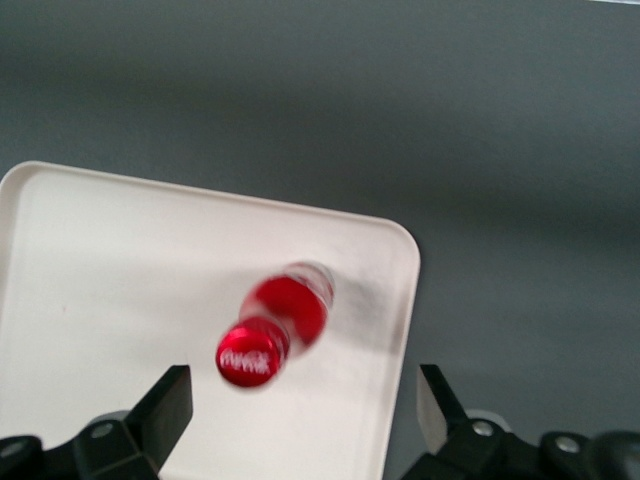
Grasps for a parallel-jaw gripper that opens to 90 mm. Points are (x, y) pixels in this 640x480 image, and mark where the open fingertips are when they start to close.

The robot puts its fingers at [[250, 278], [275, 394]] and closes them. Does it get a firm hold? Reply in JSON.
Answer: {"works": true}

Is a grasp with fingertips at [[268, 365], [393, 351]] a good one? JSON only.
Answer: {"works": false, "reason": "finger_hits_object"}

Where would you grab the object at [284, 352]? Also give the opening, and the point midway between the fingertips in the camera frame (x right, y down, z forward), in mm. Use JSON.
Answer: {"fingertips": [[220, 309], [304, 365]], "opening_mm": 53, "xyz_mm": [-32, 51, 201]}

